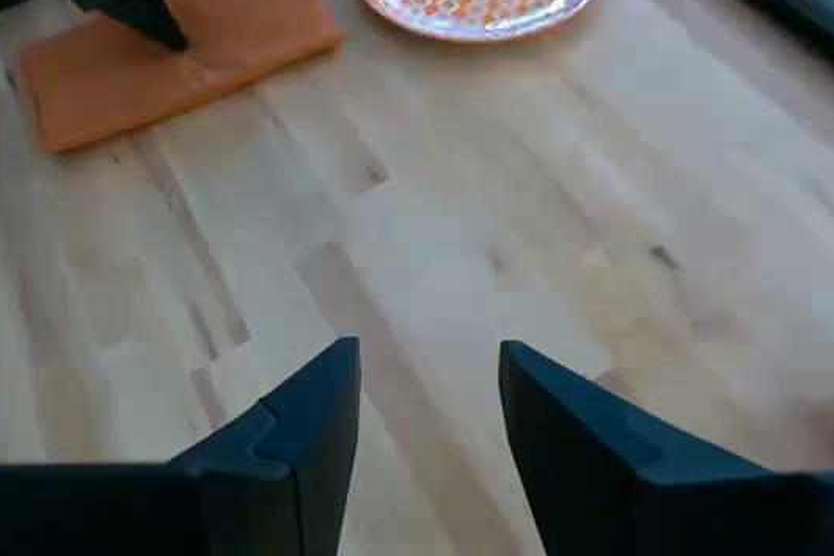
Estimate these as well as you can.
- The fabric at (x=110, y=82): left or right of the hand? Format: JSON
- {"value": "left"}
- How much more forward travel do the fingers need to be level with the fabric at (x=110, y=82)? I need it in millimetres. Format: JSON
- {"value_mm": 318}
